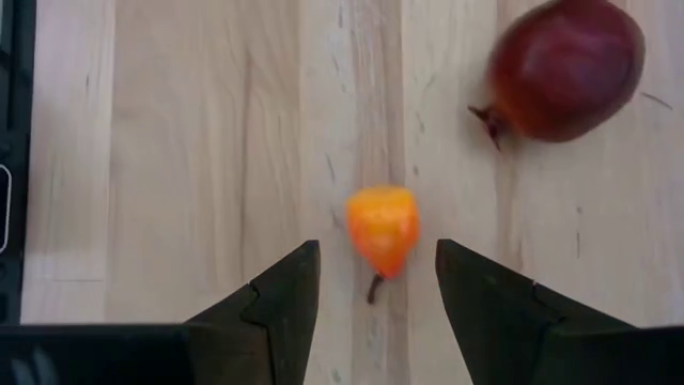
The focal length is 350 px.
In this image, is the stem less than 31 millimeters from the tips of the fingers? No.
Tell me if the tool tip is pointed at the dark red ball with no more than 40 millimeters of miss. No.
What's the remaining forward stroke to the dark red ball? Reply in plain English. Something like 15 millimeters.
